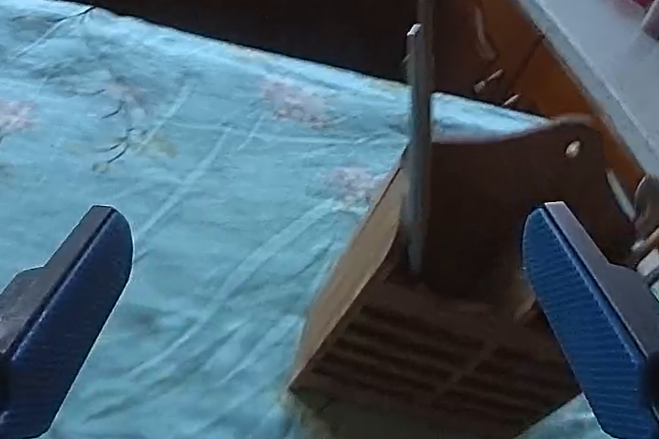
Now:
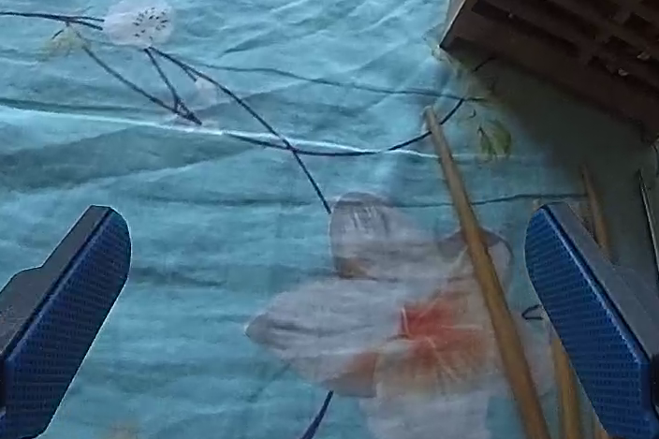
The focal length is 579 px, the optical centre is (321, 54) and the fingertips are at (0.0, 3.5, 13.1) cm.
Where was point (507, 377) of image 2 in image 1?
out of view
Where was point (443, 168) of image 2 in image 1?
out of view
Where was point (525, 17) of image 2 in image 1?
[364, 380]
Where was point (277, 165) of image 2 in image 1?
out of view
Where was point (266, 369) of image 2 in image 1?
out of view
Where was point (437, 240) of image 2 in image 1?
out of view
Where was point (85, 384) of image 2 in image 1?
out of view
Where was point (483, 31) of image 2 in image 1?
[325, 384]
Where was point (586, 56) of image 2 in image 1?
[426, 402]
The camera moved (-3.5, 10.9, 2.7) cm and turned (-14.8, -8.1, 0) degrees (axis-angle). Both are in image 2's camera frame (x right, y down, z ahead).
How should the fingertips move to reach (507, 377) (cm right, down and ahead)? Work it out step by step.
In image 1: out of view, so can't triangulate
Depth ≈ 17.5 cm
Right of the camera ≈ 6.6 cm
Down from the camera ≈ 11.5 cm
Offset = (right, down, depth) - fingertips = (6.6, 11.5, 17.5) - (0.0, 3.5, 13.1) = (6.6, 8.0, 4.4) cm
If I closed now, would that point be between the fingertips? no
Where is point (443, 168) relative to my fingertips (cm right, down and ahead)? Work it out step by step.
In image 1: out of view, so can't triangulate
Depth ≈ 22.9 cm
Right of the camera ≈ 5.0 cm
Down from the camera ≈ 4.7 cm
Offset = (right, down, depth) - fingertips = (5.0, 4.7, 22.9) - (0.0, 3.5, 13.1) = (5.0, 1.2, 9.8) cm
If I closed now, would that point be between the fingertips? no
